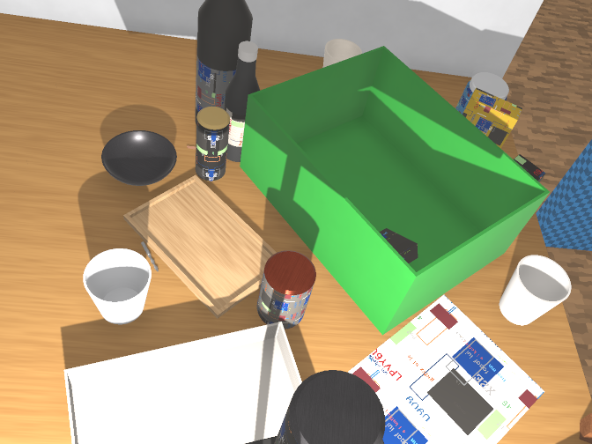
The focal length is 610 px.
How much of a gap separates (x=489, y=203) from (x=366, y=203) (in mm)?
214

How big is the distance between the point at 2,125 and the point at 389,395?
80.2 centimetres

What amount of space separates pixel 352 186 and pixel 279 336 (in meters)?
0.35

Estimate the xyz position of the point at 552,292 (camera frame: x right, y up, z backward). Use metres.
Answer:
(0.412, -0.112, -0.963)

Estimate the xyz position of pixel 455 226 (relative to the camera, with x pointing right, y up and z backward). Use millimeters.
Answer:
(288, -9, -1089)

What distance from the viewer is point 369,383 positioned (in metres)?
0.88

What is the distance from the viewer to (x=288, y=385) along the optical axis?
859mm

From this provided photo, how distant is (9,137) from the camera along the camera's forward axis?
3.478 feet

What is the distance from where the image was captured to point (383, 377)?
0.89m

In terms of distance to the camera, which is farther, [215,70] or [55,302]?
[215,70]

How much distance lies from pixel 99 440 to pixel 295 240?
42.9 centimetres

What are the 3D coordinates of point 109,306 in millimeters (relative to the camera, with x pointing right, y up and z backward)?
(-249, -112, -814)

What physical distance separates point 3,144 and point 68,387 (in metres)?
0.49

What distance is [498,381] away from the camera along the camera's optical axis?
91.5cm

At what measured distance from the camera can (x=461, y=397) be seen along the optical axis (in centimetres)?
89.0

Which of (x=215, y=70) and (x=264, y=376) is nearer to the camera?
(x=264, y=376)

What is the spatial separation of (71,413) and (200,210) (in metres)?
0.39

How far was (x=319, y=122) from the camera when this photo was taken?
3.779 feet

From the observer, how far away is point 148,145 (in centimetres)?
108.1

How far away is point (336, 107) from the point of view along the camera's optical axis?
3.773ft
